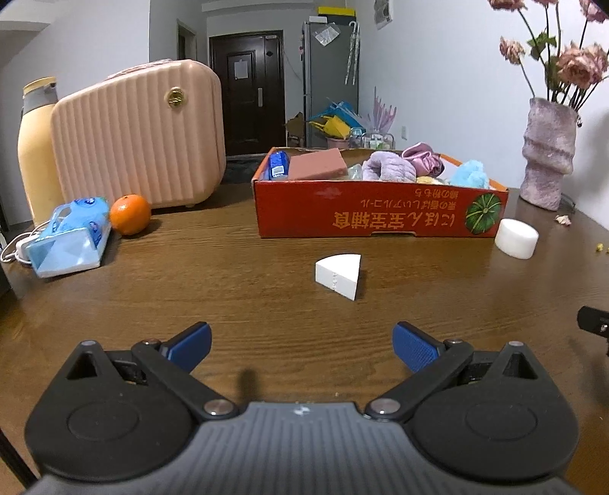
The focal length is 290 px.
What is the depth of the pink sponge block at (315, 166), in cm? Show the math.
Actual size ≈ 6.9 cm
Edge pixels: (288, 172), (344, 161)
Apparent size = sqrt((344 - 288)^2 + (172 - 161)^2) = 57 px
Depth = focal length * actual size / apparent size = 290 * 6.9 / 57 = 35.1 cm
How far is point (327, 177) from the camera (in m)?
0.313
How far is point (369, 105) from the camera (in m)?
2.289
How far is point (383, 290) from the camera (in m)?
0.245
